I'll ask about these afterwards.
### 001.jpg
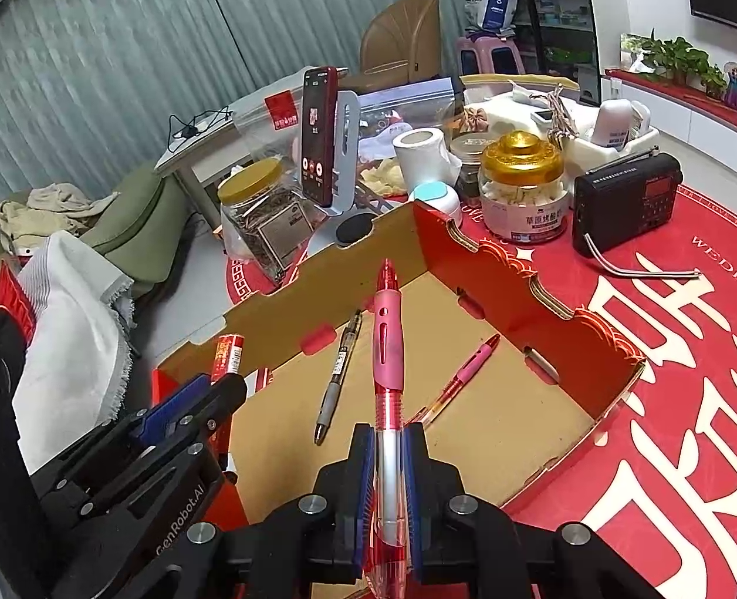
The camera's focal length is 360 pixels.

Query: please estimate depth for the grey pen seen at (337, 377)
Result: 12.2 inches.
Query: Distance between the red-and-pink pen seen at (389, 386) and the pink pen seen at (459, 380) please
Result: 6.6 inches.
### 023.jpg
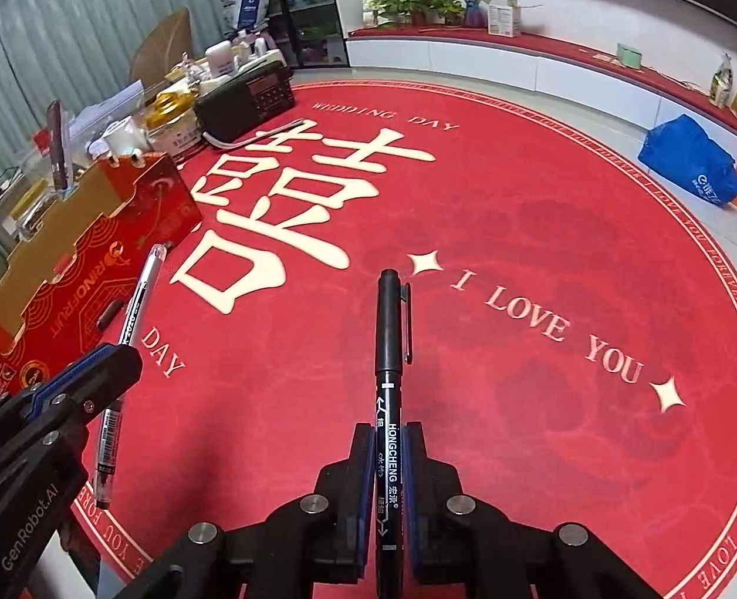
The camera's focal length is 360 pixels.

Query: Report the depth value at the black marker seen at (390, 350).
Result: 5.2 inches.
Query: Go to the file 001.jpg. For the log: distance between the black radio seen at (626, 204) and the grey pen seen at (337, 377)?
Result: 13.2 inches.
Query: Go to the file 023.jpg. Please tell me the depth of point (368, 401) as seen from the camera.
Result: 8.0 inches.
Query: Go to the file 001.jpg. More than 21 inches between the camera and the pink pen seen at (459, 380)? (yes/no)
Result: No.
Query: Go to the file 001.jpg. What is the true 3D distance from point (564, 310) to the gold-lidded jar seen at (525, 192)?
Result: 6.8 inches.
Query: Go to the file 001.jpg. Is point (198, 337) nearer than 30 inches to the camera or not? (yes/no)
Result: No.
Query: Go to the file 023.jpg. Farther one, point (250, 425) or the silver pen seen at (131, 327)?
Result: Point (250, 425).
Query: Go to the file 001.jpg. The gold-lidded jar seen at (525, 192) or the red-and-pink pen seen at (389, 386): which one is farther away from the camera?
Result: The gold-lidded jar.
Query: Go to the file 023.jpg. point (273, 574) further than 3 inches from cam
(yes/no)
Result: No.
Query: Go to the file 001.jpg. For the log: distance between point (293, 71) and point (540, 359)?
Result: 84.8 inches.
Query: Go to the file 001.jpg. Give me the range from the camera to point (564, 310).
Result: 8.1 inches.
